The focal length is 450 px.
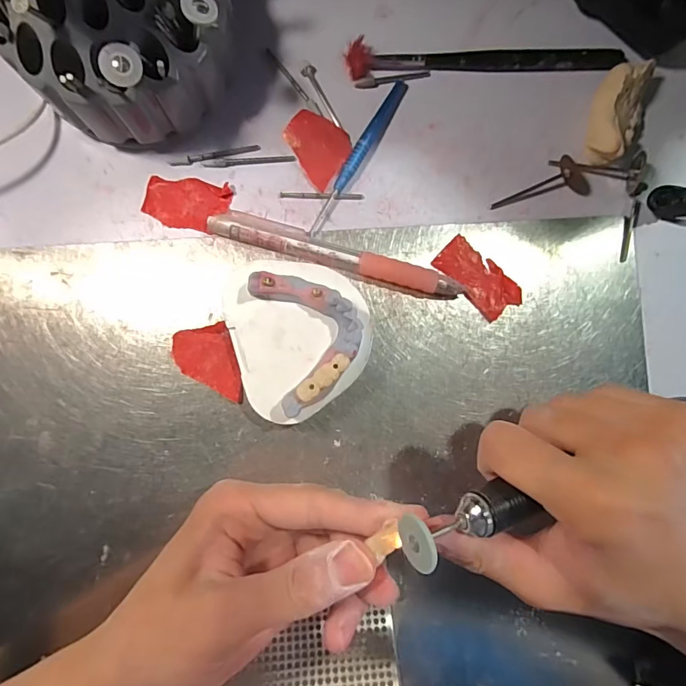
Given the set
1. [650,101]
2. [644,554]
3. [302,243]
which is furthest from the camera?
[650,101]

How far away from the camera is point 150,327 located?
231mm

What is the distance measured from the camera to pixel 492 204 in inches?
9.60

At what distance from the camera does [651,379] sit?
0.24 metres

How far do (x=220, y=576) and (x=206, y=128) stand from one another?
21.5cm

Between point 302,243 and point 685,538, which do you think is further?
point 302,243

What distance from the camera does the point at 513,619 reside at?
23.4cm

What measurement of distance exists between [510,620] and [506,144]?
0.26 meters

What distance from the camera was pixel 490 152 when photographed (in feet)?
0.81

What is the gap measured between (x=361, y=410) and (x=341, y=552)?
3.17 inches

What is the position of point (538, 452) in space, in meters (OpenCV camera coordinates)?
(0.072, 0.040, 0.165)

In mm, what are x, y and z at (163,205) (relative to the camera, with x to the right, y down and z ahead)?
(-94, -73, 236)

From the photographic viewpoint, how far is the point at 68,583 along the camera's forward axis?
0.22m

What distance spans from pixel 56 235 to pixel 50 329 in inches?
1.95

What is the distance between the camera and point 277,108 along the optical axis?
243 mm

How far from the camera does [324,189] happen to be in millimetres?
239

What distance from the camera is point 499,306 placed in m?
0.24

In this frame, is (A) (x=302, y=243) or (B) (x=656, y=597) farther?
(A) (x=302, y=243)

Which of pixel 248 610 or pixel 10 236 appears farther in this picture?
pixel 10 236

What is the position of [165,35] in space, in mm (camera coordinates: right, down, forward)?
(-73, -126, 184)

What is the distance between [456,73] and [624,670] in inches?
13.16

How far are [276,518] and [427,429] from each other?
0.09 m

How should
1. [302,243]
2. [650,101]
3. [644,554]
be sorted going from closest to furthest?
[644,554] → [302,243] → [650,101]
